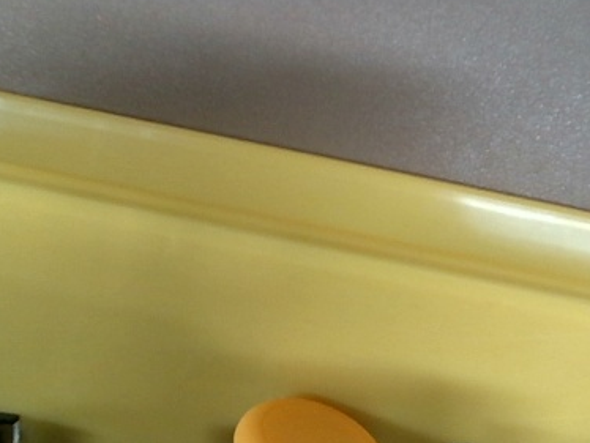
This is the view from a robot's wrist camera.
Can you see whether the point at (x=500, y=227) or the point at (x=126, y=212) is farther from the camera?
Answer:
The point at (x=126, y=212)
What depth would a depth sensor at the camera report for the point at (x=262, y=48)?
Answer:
5.9 in
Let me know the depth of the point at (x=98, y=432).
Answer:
6.8 in
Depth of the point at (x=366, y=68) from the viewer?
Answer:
5.8 in
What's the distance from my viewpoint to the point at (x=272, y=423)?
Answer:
5.9 in
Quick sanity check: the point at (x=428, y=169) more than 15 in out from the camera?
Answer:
No
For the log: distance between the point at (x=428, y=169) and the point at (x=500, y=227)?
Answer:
1.1 in
